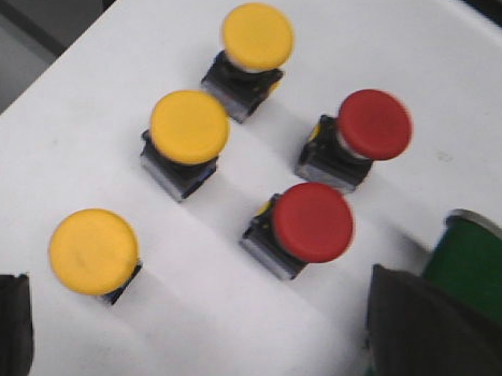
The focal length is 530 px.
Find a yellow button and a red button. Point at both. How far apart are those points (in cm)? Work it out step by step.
Yellow button: at (95, 249), depth ≈ 22.9 cm
Red button: at (312, 215), depth ≈ 24.6 cm
Difference across the image ≈ 9.8 cm
Depth difference = 24.6 − 22.9 = 1.7 cm
Total distance = √(difference across the image² + depth difference²) = √(9.8² + 1.7²) = 9.9 cm
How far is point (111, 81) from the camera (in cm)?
33.0
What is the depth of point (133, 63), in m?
0.34
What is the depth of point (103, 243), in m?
0.23
